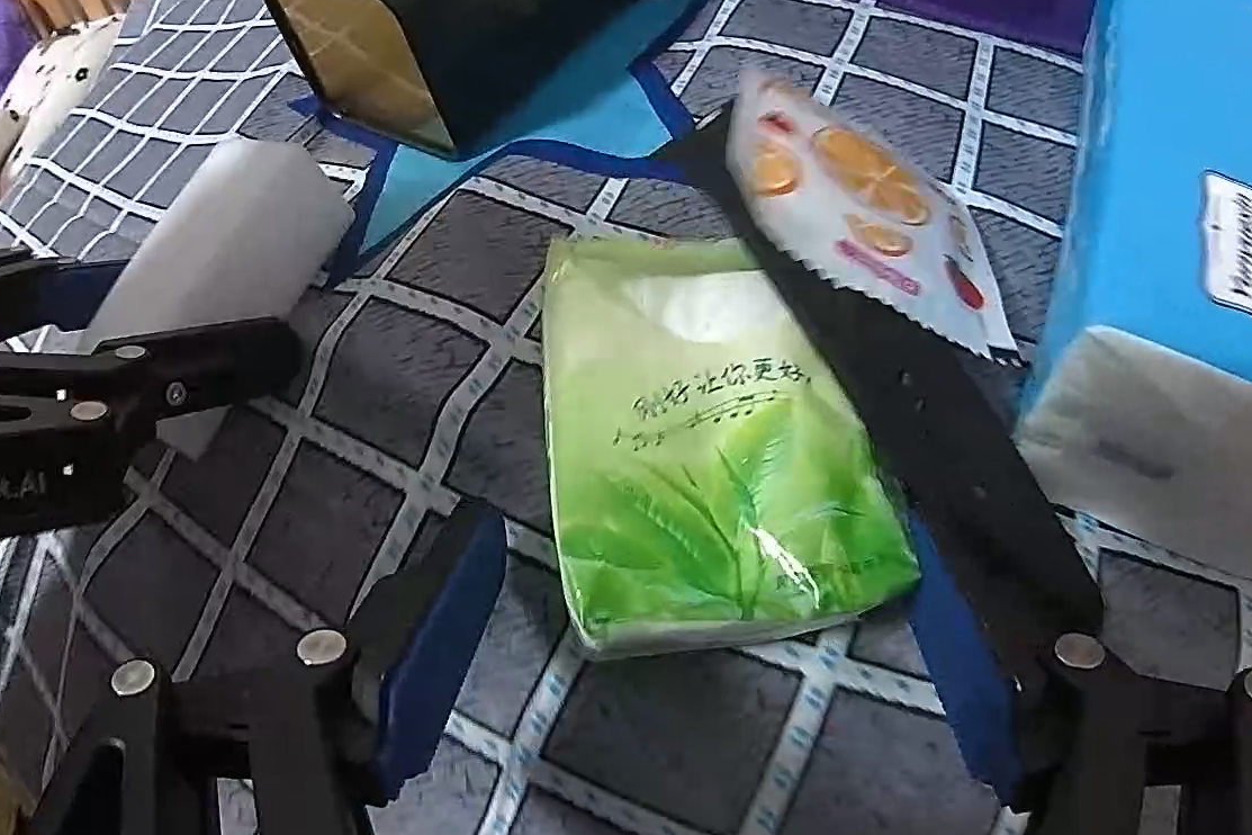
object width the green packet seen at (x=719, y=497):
5.1 centimeters.
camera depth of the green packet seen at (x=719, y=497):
10.7 centimeters.
